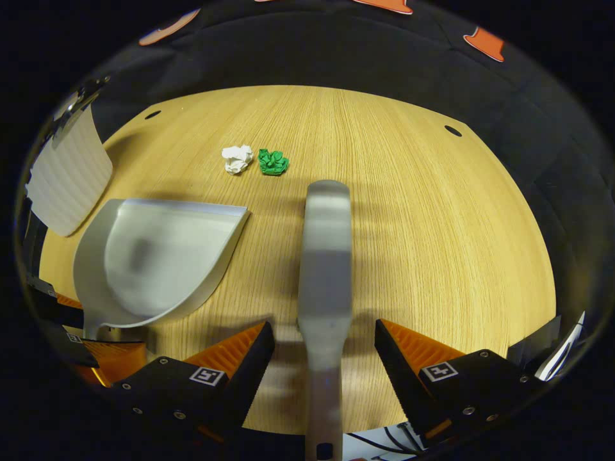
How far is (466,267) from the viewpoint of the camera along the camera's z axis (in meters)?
0.18

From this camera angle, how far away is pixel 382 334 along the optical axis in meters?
0.12

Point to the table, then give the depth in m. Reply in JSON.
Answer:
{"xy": [431, 218], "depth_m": 0.206}

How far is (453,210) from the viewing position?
8.41 inches

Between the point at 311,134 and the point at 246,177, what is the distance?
0.13m

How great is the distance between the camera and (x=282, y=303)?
0.515ft

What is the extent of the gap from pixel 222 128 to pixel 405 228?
319 mm

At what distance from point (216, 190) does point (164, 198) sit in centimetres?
7.4

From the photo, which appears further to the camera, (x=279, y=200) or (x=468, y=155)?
(x=468, y=155)

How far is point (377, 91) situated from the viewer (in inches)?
15.55

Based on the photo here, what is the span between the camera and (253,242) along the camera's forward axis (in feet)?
0.60

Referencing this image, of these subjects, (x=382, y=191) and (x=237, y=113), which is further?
(x=237, y=113)

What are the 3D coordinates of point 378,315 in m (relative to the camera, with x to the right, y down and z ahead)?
(0.060, 0.082, 0.154)

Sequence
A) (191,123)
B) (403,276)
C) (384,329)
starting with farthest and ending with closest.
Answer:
(191,123) → (403,276) → (384,329)

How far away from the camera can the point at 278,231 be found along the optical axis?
0.622ft

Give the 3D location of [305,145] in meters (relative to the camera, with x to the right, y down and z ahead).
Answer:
(-0.004, -0.131, 0.254)

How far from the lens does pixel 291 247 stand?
182mm

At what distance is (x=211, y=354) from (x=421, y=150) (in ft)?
1.26

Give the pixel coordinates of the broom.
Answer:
(325,256)
